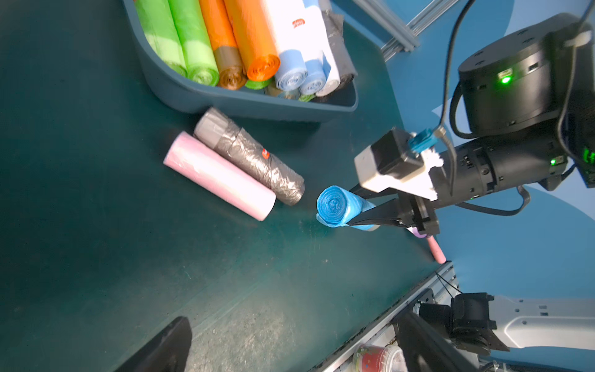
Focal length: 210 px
Suppose the blue roll at (x=333, y=205) is rotated so it points at the pink roll at (x=219, y=175). Does it then point right or left in the camera's view?
[A] left [B] right
Answer:
[A] left
Which direction, left or right from the camera's perspective, does the blue roll at (x=333, y=205) travel if someone pushes it directly toward the pink roll at (x=219, y=175)?
[A] left [B] right
Answer:
[A] left
